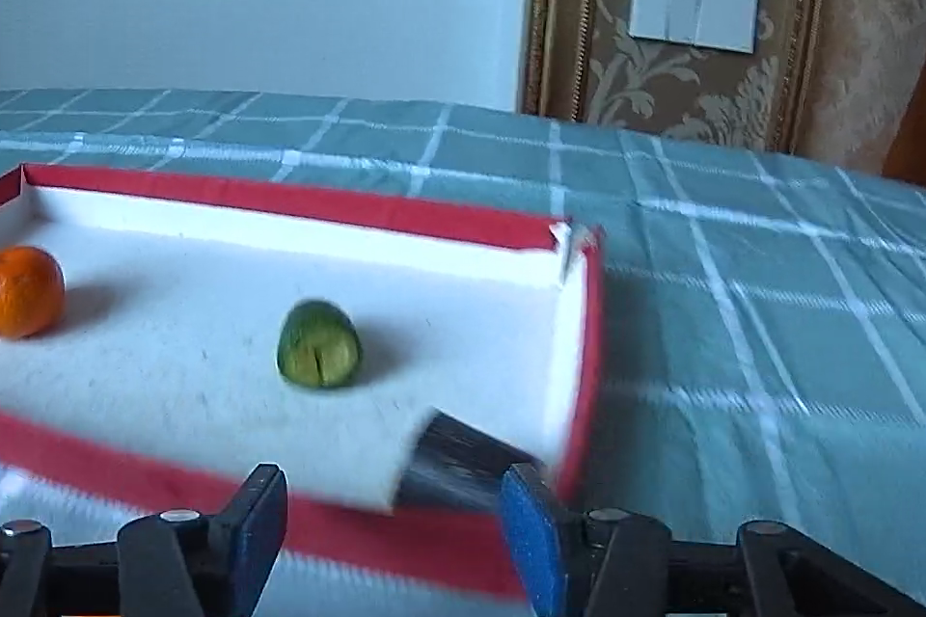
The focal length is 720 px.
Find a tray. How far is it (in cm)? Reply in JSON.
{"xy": [152, 399], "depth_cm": 26.5}
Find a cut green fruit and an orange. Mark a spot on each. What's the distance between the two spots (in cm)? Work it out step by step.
Cut green fruit: at (318, 342), depth ~ 26.5 cm
Orange: at (13, 290), depth ~ 27.4 cm
Gap across the image ~ 13.4 cm
Depth gap = 27.4 - 26.5 = 0.9 cm
Distance = sqrt(gap across the image**2 + depth gap**2) = sqrt(13.4**2 + 0.9**2) = 13.4 cm
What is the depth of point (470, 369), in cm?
28.9
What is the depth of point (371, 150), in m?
0.519
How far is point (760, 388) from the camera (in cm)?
28.6
